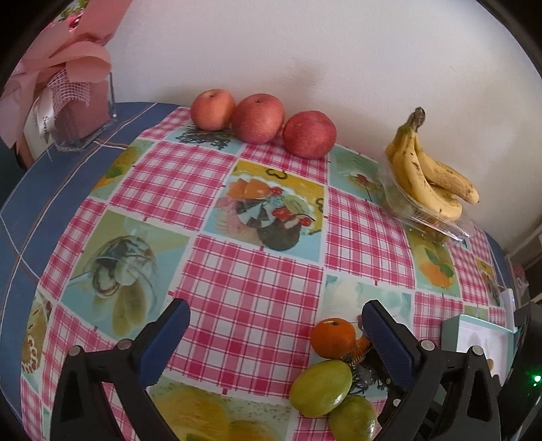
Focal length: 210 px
Prompt: What's the distance to pixel (388,326) from the camera position? No need to be exact.
Response: 8 cm

Prompt: is pixel (216,232) nearer to camera compared to pixel (157,156)
Response: yes

Prompt: How far is pixel (157,156) from pixel (420,199)? No need to be exact.
Response: 34 cm

Prompt: In this picture, how far from the camera is pixel (420,199)? No need to be exact.
Response: 21 cm

Prompt: Do you think pixel (216,376) or pixel (336,398) is closer to the camera?
Response: pixel (336,398)

Prompt: Distance from pixel (216,232) to pixel (336,398)? No need to be exact.
Response: 17 cm

Prompt: Any idea how far pixel (379,137) is from pixel (216,376)? No need to be exact.
Response: 41 cm

Prompt: How far does the camera sit from pixel (379,137)? No need to be exact.
Response: 31 cm

